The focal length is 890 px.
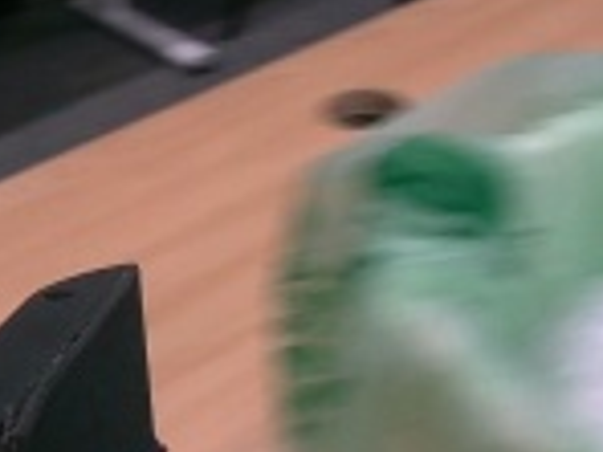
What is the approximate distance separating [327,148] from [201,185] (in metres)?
0.073

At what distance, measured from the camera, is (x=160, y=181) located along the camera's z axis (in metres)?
0.476

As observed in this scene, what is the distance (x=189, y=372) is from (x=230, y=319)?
0.034m

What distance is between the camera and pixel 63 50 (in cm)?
212.6

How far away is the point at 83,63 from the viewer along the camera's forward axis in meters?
2.070

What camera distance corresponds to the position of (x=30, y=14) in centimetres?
229.9

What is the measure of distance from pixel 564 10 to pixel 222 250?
33.7cm

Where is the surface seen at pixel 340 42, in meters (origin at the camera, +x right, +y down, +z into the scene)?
(0.027, -0.120, 0.598)

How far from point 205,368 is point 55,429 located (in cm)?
28.8

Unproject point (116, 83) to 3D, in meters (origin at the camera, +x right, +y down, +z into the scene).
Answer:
(-0.396, -0.304, 1.980)

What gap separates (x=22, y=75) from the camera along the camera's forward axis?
6.696 ft

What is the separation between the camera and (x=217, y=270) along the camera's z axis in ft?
1.358

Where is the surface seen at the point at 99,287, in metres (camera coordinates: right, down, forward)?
(-0.021, 0.007, 0.095)

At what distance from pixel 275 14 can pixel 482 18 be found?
1586 millimetres

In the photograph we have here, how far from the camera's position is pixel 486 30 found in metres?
0.600

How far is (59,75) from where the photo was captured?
2.030 metres

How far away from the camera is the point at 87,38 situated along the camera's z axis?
7.118ft
